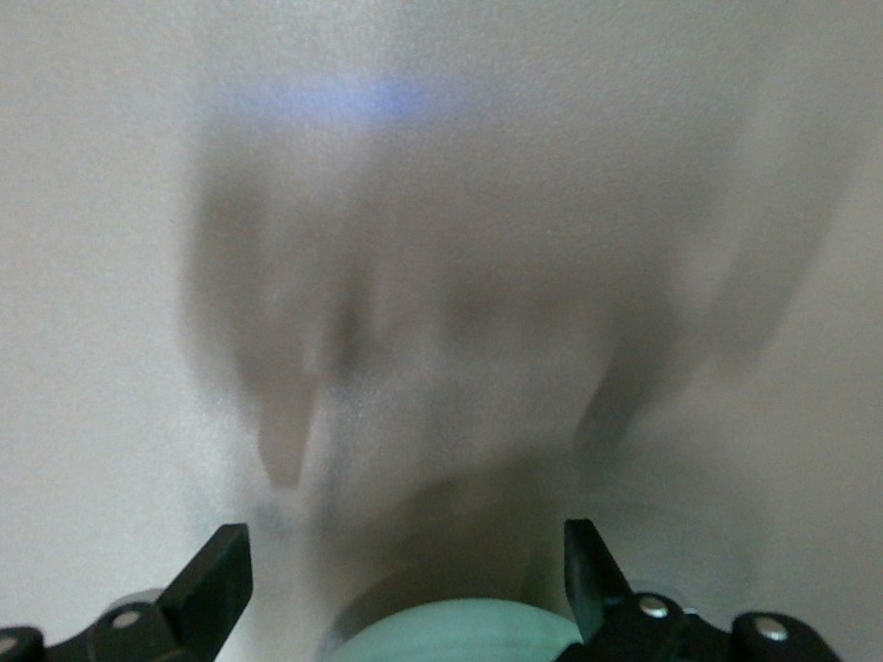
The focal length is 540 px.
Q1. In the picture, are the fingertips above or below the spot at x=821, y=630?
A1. above

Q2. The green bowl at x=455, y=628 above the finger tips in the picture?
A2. no

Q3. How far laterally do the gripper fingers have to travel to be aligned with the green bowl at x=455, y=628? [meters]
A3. right: 0.014 meters

